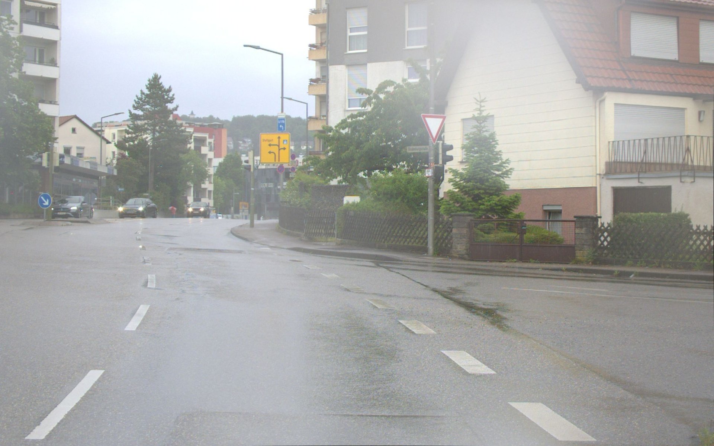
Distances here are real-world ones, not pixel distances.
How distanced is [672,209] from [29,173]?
2218 inches

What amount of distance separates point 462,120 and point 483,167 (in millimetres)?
6921

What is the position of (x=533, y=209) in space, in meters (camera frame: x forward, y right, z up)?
(35.27, 4.95, 0.26)

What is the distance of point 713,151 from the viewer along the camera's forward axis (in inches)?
1341

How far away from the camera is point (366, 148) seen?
41852mm

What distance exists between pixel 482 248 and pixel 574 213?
13.0 feet

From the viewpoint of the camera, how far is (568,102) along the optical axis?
112ft

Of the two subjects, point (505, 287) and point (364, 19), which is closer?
point (505, 287)

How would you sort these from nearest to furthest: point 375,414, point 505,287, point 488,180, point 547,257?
point 375,414, point 505,287, point 547,257, point 488,180

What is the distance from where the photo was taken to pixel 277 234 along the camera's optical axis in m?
41.2

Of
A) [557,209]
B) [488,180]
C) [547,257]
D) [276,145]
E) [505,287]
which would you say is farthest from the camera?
[276,145]

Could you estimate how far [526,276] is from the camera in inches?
967

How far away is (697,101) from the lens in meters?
33.8

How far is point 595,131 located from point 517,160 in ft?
11.7

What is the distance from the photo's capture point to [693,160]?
33707mm

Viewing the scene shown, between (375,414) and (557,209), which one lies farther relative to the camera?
(557,209)

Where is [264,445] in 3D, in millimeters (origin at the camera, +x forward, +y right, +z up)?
(7848, -552, -1391)

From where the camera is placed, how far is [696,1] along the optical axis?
34418 millimetres

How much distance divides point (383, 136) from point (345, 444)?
34.8 meters

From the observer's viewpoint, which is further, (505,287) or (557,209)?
(557,209)

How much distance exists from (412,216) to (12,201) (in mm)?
45493

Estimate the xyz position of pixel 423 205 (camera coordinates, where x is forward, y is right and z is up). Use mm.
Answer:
(36426, 1959, 365)

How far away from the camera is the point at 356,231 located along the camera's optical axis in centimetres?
3588
